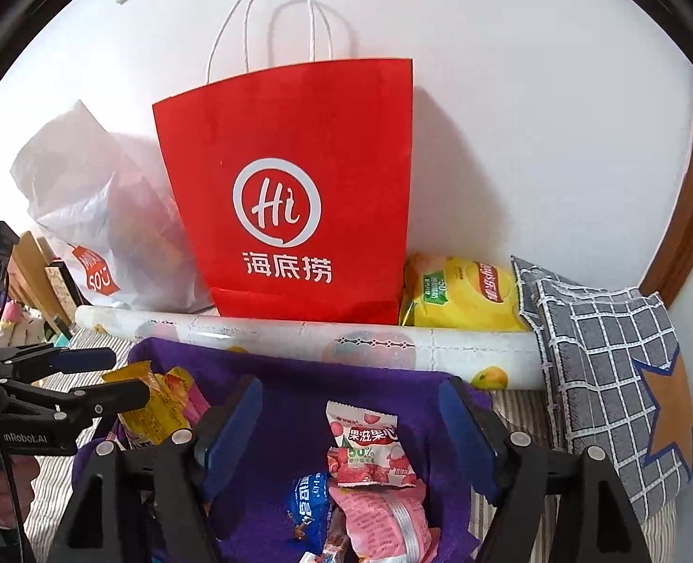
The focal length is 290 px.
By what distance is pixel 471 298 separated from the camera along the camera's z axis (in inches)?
11.66

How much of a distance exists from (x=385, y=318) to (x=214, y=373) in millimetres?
186

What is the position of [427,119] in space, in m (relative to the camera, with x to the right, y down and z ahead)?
(0.083, -0.172, 0.262)

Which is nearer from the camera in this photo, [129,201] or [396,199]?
[396,199]

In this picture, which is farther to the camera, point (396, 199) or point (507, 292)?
point (507, 292)

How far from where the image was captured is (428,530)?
0.390 ft

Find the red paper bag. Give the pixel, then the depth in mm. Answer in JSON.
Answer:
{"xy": [299, 196], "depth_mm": 227}

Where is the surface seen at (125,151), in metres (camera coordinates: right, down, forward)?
(-0.267, -0.164, 0.247)

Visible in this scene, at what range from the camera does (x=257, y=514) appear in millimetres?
163

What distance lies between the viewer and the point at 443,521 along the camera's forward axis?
13.4 cm

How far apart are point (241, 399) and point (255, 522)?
166 mm

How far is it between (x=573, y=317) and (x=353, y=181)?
27.0cm

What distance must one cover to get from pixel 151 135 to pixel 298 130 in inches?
10.61

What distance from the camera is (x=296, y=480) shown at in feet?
0.577

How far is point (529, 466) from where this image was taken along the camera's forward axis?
52 mm

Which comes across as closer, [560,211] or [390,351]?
[390,351]

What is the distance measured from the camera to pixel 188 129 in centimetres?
19.8

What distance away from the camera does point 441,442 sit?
19.4 centimetres
